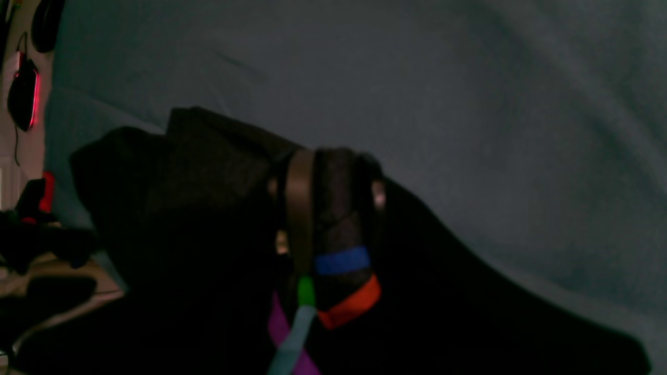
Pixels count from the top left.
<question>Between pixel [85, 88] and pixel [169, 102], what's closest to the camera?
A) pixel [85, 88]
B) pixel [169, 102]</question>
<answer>B)</answer>
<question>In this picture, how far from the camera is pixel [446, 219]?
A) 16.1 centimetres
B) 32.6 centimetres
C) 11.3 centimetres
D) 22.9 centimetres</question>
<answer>C)</answer>
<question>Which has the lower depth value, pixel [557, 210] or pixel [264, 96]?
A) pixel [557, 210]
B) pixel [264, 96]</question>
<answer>A)</answer>
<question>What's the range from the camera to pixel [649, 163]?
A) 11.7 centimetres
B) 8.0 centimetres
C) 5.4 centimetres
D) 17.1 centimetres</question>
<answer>B)</answer>
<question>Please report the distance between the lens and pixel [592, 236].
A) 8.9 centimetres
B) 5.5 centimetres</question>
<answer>A)</answer>
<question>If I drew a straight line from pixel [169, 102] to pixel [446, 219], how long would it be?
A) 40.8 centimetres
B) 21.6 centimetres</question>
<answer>B)</answer>
